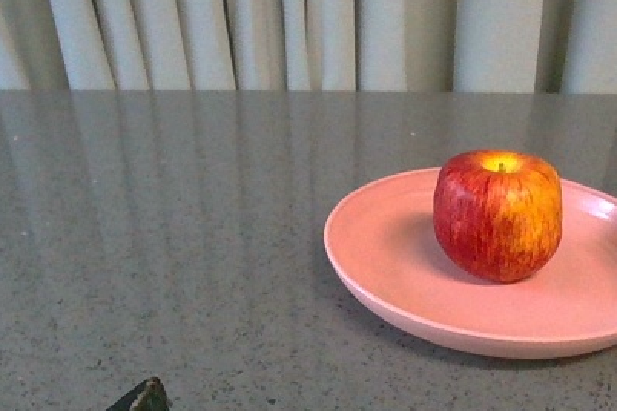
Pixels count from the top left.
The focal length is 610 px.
<question>Going 3.4 inches along the direction the fingers point: short of the plate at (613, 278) still?</question>
<answer>yes</answer>
<question>How far do I need to slide sideways to line up with the plate?</question>
<answer>5.2 inches to the right</answer>
<question>Would you say the apple is left or right of the gripper?</question>
<answer>right</answer>
